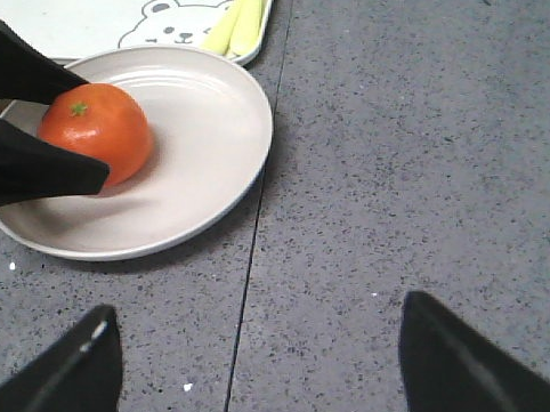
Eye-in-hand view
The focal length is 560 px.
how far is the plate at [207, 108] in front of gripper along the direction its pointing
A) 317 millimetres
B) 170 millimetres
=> A) 317 millimetres
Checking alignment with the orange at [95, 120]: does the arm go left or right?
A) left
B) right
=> A) left
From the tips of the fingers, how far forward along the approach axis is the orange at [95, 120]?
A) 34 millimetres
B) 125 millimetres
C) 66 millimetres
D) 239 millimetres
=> D) 239 millimetres
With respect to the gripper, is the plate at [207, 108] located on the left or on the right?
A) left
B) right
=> A) left
